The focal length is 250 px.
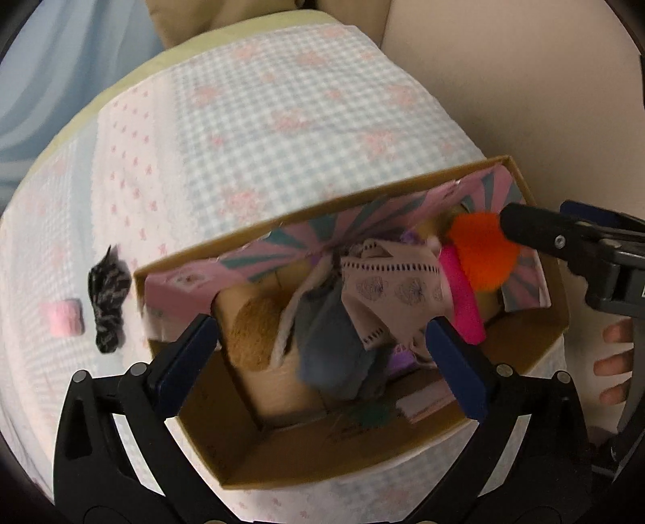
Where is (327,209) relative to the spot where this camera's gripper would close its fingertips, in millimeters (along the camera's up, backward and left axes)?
(62, -29, -4)

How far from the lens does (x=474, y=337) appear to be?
0.638ft

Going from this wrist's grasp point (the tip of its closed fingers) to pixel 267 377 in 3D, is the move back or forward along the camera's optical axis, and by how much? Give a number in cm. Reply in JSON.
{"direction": "forward", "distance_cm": 7.3}

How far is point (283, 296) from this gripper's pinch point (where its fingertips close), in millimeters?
98

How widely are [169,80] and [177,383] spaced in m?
0.49

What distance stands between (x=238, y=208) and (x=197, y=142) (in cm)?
12.4

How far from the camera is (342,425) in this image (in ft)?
0.57

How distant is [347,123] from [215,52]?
0.33m

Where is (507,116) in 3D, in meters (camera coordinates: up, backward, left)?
(0.244, -0.303, -0.334)

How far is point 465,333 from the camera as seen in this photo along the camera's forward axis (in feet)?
0.64

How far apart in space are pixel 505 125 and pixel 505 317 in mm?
346

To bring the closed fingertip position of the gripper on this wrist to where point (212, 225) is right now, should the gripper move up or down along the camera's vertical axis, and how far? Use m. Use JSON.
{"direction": "up", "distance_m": 0.063}

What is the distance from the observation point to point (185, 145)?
0.27 meters

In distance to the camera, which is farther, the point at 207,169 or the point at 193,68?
the point at 193,68

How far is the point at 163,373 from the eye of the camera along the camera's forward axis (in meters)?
0.06

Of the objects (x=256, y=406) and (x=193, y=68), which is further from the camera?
(x=193, y=68)

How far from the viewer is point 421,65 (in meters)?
0.42

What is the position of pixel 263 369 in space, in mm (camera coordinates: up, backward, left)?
(-103, -198, 51)

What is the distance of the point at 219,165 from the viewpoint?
264mm

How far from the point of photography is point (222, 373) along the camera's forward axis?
0.649 ft

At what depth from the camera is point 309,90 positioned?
0.971 feet

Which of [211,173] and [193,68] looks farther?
[193,68]

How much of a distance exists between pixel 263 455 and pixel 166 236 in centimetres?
24.4

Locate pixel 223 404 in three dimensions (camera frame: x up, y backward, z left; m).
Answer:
(-0.131, -0.173, 0.084)

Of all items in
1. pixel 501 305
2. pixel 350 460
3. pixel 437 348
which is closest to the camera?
pixel 437 348

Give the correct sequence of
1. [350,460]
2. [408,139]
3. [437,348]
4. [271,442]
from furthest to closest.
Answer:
1. [408,139]
2. [271,442]
3. [350,460]
4. [437,348]

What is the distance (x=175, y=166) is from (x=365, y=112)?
25.5 centimetres
